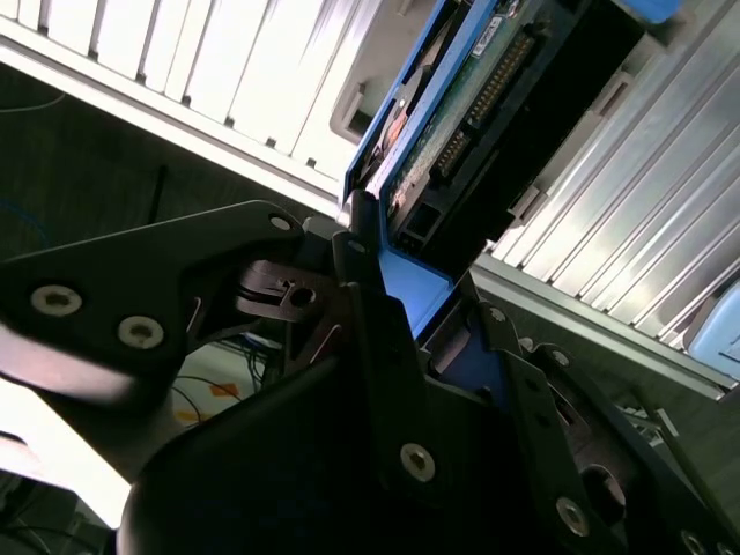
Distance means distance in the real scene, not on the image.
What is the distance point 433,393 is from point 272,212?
0.058 meters

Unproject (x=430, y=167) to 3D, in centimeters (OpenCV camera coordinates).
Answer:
(1.7, -2.9, 12.4)

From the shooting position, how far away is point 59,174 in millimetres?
1300

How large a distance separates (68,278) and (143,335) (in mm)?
16

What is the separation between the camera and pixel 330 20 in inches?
14.34

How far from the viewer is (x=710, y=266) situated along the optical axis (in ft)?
1.561

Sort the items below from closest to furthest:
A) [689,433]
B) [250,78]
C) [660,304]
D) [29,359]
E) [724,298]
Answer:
[29,359] < [250,78] < [724,298] < [660,304] < [689,433]

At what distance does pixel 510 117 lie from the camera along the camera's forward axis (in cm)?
11.1

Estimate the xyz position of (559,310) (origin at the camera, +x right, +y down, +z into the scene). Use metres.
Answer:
(0.210, 0.039, 0.504)

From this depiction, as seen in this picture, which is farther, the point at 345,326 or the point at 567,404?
the point at 567,404

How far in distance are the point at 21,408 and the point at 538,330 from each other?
5.261 feet

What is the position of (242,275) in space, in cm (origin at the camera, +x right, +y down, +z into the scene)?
(-2.9, 0.0, 10.4)

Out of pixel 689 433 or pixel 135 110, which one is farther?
pixel 689 433

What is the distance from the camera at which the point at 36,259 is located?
0.071 m

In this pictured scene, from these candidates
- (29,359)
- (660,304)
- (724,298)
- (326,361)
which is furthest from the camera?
(660,304)

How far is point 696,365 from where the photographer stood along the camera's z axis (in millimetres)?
545

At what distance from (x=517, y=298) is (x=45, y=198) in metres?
1.424

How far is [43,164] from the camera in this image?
128.8 centimetres

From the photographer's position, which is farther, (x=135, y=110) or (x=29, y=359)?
(x=135, y=110)

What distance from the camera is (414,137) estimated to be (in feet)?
0.491

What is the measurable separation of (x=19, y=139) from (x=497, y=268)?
1.398 metres

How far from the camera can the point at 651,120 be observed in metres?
0.401

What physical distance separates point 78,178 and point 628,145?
1.407 m
